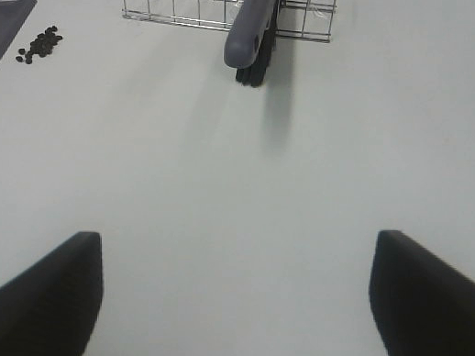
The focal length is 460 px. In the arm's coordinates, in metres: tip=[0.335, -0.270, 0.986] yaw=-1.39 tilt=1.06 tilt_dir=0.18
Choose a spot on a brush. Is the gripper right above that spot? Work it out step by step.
Brush: pixel (256, 18)
Where the gripper would land: below the image
Offset right in the image ≈ 0.026 m
Offset up in the image ≈ 0.321 m
Image right, in the arm's axes = (cos(yaw), sin(yaw)) = (cos(-1.39), sin(-1.39)) = (0.180, -0.984)
Image up, in the arm's axes = (-sin(yaw), cos(yaw)) = (0.984, 0.180)
Move = offset right × image right + offset up × image up = 0.026 × (0.180, -0.984) + 0.321 × (0.984, 0.180) = (0.321, 0.032) m
Target = tip + move = (0.335, -0.270) + (0.321, 0.032) = (0.656, -0.238) m
Distance to move = √(0.321² + 0.032²) = 0.323 m
Lined up (within 0.02 m)? 0.323 ≥ 0.02, so no
